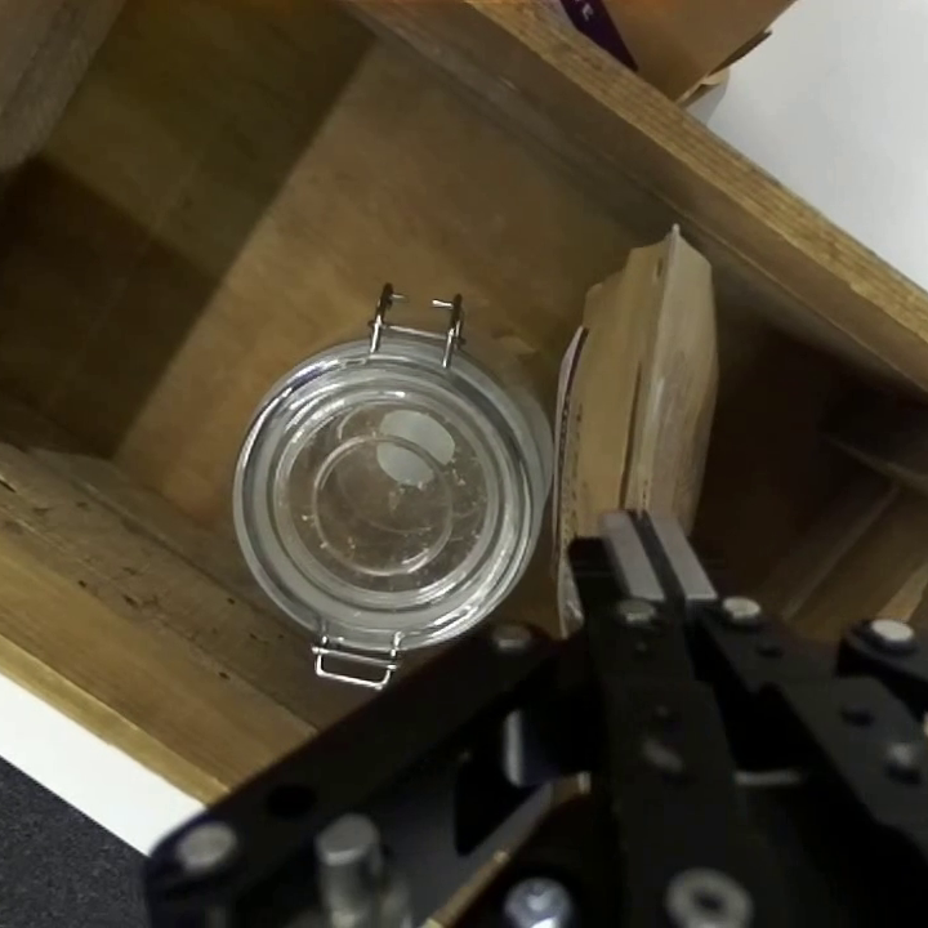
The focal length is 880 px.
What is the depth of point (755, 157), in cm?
33.8
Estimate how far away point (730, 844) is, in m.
0.076
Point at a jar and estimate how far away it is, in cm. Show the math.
Location: (395, 459)
Edge pixels: (290, 372), (494, 608)
Span in the image = sqrt((494 - 290)**2 + (608 - 372)**2) = 312 px
Actual span ~ 9.3 cm
Depth = focal length * actual span / span in the image = 880 * 9.3 / 312 = 26.2 cm
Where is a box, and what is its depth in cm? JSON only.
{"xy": [143, 178], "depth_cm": 34.8}
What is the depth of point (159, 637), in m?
0.287
